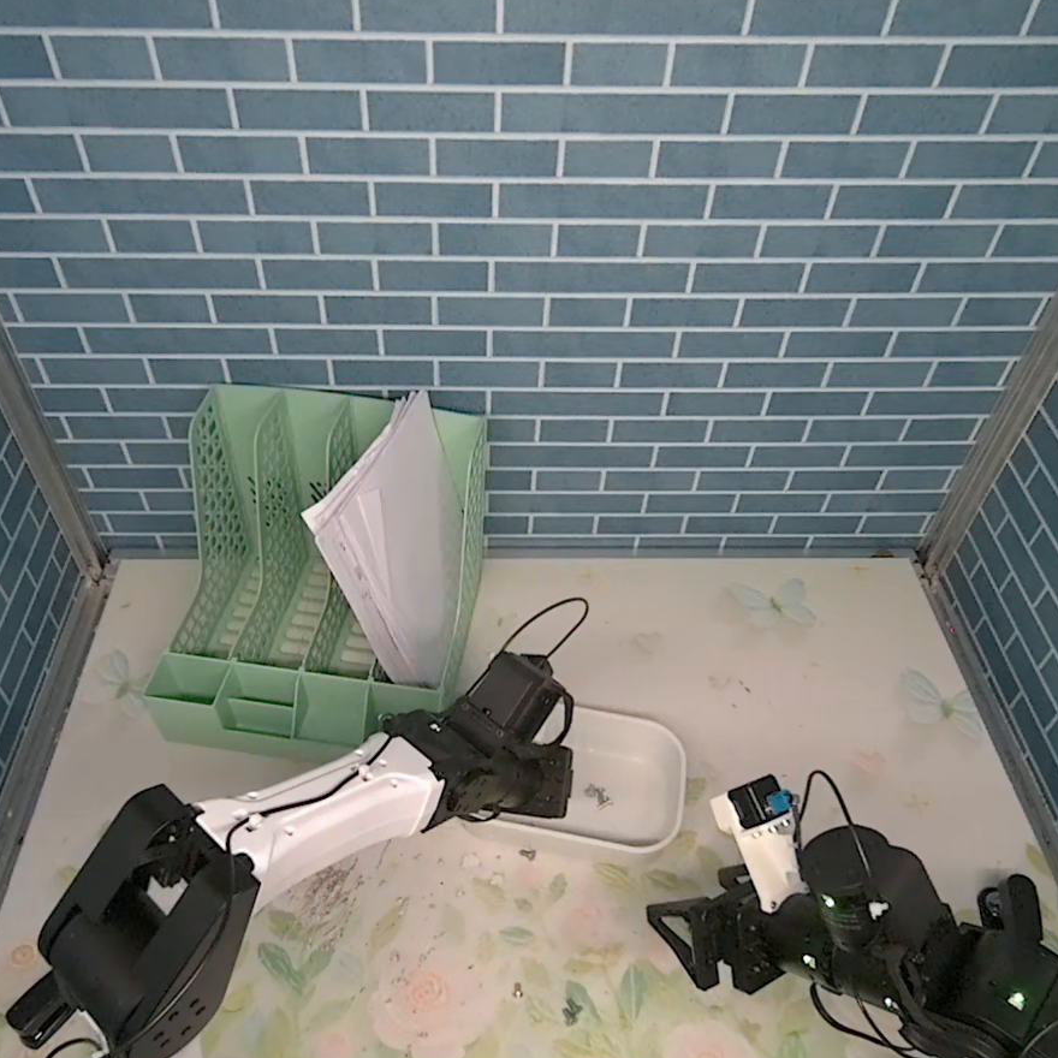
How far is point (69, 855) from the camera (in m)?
0.95
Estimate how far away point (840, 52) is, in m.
0.79
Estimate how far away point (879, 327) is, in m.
1.01
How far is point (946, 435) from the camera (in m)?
1.12
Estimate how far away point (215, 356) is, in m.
1.03
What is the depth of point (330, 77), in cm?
80.8
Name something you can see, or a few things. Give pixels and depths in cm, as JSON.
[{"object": "white paper stack", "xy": [394, 530], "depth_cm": 93.1}]
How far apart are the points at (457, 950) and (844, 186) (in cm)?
85.7
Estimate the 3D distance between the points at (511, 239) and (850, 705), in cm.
67.3
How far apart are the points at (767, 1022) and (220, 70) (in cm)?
101.8
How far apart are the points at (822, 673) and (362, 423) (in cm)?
64.6
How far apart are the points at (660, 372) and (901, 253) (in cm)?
27.4
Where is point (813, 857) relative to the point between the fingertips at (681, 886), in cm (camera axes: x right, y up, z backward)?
4.8, 6.7, 16.9
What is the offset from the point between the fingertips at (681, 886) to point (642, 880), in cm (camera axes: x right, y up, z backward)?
0.3, -4.9, -19.2
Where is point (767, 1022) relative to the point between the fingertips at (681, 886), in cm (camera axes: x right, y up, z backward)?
10.5, -15.8, -9.9
